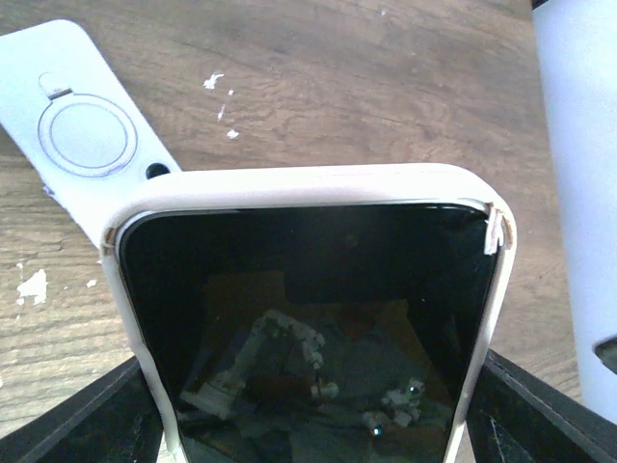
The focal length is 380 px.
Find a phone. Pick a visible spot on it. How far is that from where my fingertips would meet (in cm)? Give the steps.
Where the fingertips would meet: at (314, 372), depth: about 9.5 cm
Phone: at (309, 309), depth: about 7.4 cm
Forward = object depth - fingertip depth = 7.4 - 9.5 = -2.1 cm
Right of the fingertips: about -0.1 cm
Down from the fingertips: about -2.0 cm
Straight-line distance = sqrt(forward^2 + right^2 + down^2) = sqrt((-2.1)^2 + (-0.1)^2 + (-2.0)^2) = 2.9 cm
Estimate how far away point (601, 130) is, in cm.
54.2
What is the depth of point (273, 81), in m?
0.33
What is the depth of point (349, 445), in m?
0.09
